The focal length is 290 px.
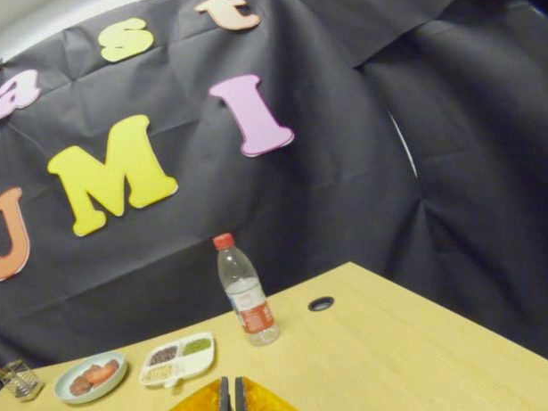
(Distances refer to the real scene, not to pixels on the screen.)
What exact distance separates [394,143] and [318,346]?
0.761m

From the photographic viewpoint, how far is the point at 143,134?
2.571 feet

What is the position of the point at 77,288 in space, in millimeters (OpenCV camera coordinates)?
(-595, 266, 684)

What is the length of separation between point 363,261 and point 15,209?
1.179 metres

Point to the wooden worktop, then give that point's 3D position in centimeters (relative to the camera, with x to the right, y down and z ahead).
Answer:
(423,381), at (19.0, 22.5, 24.4)

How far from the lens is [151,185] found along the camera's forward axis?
0.777m

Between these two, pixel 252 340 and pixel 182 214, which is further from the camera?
pixel 182 214

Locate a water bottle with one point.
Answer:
[247, 290]

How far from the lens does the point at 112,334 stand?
69.3cm

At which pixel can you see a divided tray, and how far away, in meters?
(177,359), 0.457 meters

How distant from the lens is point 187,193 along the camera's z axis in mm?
798

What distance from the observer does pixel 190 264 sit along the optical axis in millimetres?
779

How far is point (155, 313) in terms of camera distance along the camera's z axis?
29.07 inches

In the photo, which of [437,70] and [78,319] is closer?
[437,70]

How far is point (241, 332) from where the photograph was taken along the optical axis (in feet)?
1.776

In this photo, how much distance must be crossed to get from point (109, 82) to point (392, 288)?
3.467 ft

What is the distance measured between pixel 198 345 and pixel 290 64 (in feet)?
3.231

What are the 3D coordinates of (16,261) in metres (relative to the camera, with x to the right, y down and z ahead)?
(-0.835, 0.165, 0.634)

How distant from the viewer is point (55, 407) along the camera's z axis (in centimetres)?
31.5

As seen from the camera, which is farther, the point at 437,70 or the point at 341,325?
the point at 437,70
